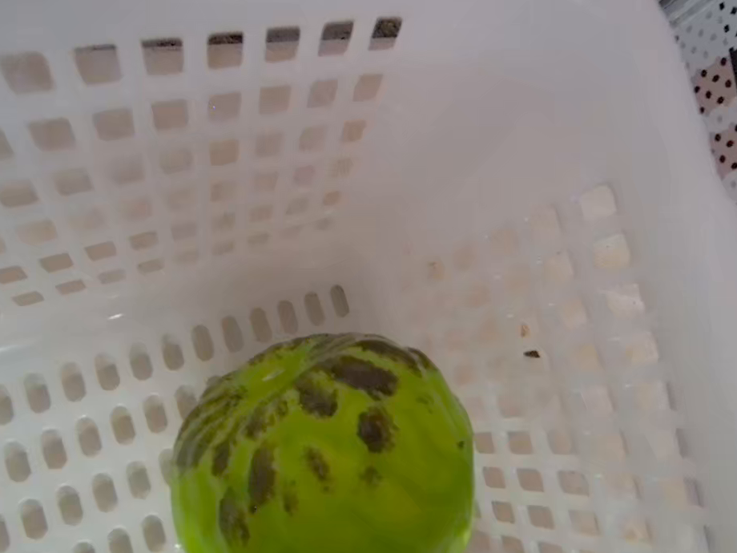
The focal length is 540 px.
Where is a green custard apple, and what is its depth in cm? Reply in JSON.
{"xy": [326, 442], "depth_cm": 10.8}
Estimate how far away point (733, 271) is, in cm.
11.2
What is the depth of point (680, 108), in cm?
11.2
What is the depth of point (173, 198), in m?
0.14
